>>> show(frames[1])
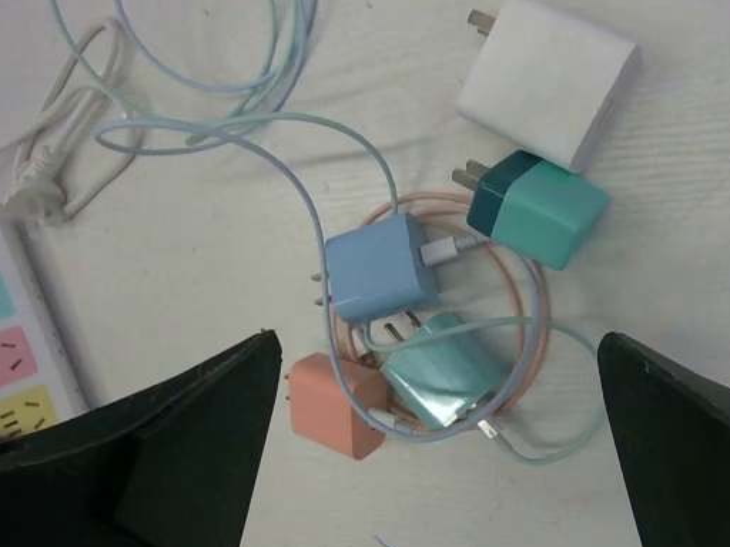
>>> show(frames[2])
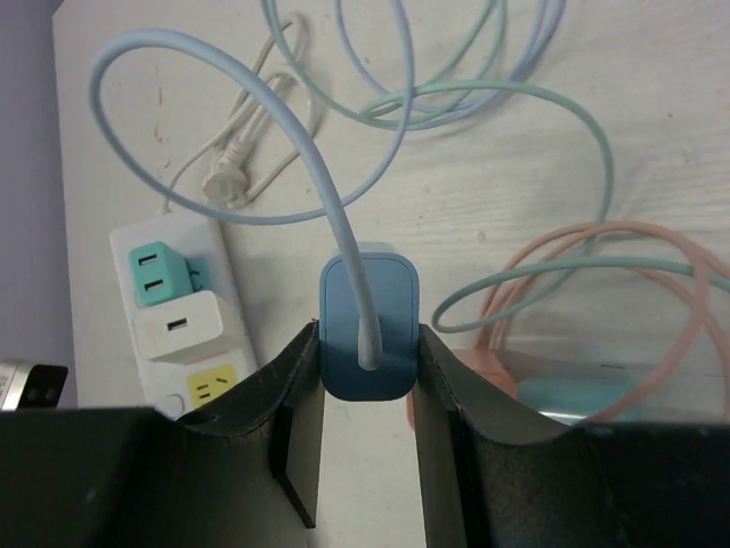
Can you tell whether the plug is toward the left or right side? left
